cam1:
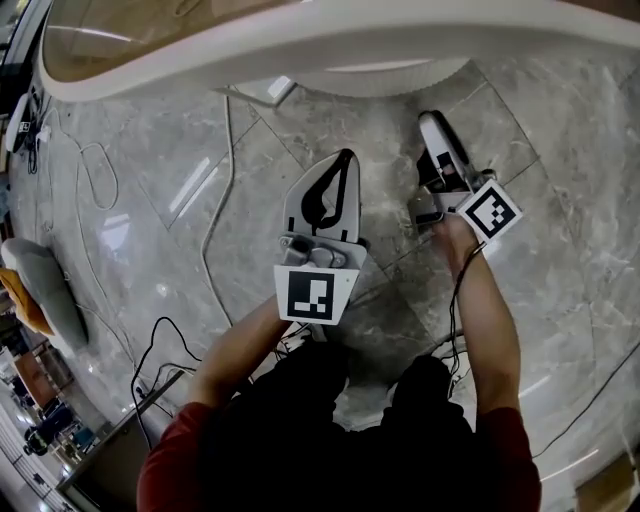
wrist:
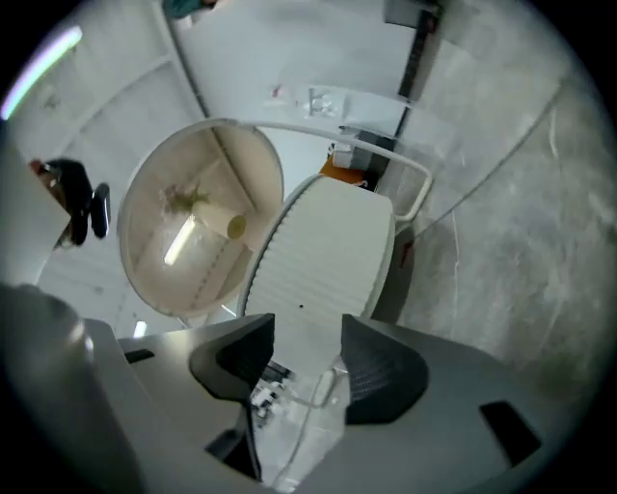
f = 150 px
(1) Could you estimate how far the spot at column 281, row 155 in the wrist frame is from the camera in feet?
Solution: The camera's distance to the spot at column 281, row 155 in the wrist frame comes out to 6.5 ft.
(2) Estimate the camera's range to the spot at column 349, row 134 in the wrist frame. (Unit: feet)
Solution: From the lens, the spot at column 349, row 134 in the wrist frame is about 2.9 ft away.
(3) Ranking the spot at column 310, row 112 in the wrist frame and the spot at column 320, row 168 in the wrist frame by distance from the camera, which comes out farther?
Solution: Out of the spot at column 310, row 112 in the wrist frame and the spot at column 320, row 168 in the wrist frame, the one further from the camera is the spot at column 320, row 168 in the wrist frame.
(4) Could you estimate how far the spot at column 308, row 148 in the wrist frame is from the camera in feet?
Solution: The camera depth at the spot at column 308, row 148 in the wrist frame is 5.5 ft.
